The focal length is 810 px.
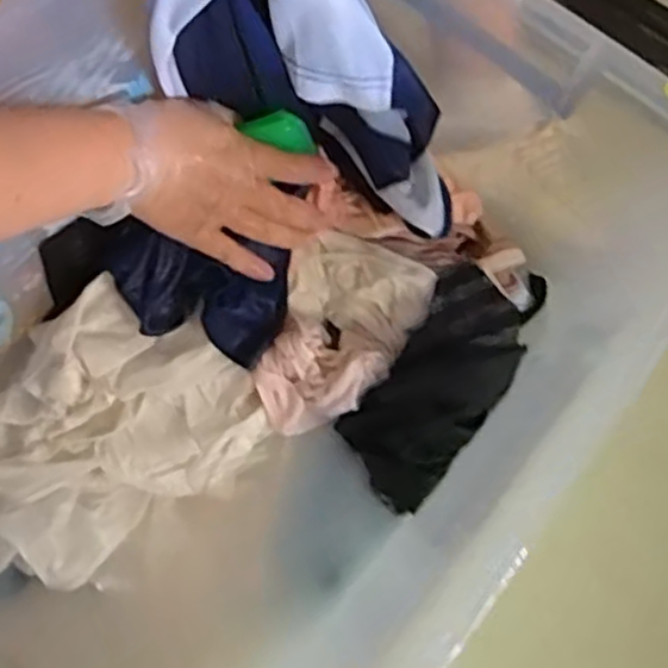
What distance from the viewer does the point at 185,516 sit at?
1.802 ft

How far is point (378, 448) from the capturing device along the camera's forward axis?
21.27 inches

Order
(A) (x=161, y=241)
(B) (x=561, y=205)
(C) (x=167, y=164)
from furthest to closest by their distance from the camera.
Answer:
(B) (x=561, y=205) > (A) (x=161, y=241) > (C) (x=167, y=164)

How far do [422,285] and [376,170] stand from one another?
86 mm

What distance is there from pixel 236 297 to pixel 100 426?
12.2 centimetres

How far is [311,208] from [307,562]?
0.762ft

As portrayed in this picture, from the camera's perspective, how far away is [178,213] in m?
0.503

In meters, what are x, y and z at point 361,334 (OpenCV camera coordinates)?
(0.019, -0.001, 0.565)

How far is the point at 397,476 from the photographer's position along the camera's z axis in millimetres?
541

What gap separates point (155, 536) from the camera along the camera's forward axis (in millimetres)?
546

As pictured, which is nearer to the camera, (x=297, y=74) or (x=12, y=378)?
(x=297, y=74)

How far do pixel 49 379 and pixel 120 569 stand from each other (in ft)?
0.427

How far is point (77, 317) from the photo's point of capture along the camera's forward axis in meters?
0.537

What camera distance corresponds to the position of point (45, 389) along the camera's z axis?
1.792ft

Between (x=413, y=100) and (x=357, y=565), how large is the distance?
30.3 cm

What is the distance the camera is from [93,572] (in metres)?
0.542

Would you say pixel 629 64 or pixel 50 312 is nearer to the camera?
pixel 629 64

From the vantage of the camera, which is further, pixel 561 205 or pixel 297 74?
pixel 561 205

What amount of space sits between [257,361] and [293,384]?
0.028 metres

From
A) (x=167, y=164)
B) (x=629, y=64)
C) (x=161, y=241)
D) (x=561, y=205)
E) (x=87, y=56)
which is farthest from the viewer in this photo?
(x=561, y=205)

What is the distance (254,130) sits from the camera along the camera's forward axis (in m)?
0.505

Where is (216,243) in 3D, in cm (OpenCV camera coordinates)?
(-7.6, -5.9, 52.2)

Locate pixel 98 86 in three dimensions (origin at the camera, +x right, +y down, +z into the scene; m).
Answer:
(-0.138, -0.144, 0.460)
